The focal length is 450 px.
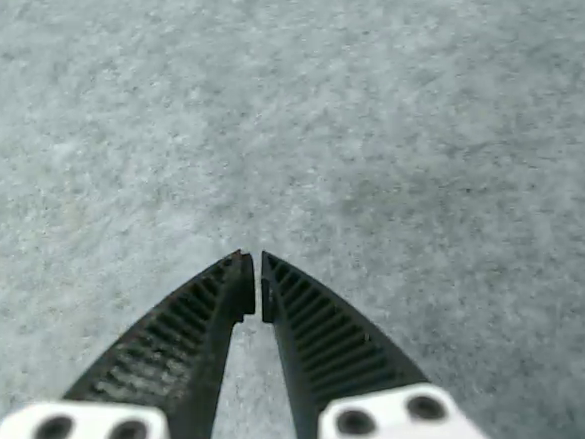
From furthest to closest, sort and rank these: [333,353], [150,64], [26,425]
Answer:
1. [150,64]
2. [333,353]
3. [26,425]

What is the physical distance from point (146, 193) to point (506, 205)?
6.10 inches

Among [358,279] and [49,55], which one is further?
[49,55]

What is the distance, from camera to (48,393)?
0.19 meters

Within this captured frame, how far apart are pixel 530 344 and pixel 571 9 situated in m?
0.15

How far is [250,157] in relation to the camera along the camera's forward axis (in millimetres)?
204

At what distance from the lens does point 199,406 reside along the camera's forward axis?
0.09 meters

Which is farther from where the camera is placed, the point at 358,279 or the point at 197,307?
the point at 358,279

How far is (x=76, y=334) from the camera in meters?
0.20

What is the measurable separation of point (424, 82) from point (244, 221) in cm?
10.2

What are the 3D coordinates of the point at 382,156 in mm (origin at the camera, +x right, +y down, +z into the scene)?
(39, -27, 197)

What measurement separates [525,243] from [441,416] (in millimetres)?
125

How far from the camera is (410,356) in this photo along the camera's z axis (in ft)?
0.58

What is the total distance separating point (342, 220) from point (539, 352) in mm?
87

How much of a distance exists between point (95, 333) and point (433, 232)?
14.9 centimetres

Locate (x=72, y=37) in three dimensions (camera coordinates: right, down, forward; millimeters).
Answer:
(-114, -94, 231)

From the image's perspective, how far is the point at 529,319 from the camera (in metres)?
0.17

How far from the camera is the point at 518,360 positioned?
171 millimetres

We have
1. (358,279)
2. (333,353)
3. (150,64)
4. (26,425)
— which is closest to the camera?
(26,425)

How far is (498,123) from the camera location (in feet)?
0.64

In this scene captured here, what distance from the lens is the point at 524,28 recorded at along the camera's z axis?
0.20m

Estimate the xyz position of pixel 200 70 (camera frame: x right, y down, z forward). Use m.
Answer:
(-0.045, -0.072, 0.218)
